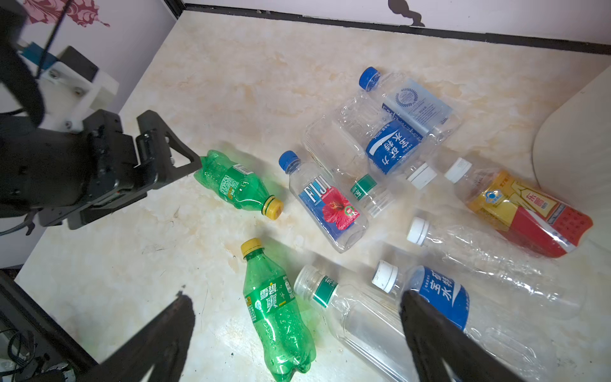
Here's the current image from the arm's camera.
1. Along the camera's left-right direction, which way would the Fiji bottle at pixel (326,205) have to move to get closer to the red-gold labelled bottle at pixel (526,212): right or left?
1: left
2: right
2
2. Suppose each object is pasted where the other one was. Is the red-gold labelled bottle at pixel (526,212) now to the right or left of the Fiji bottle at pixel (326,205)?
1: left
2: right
1
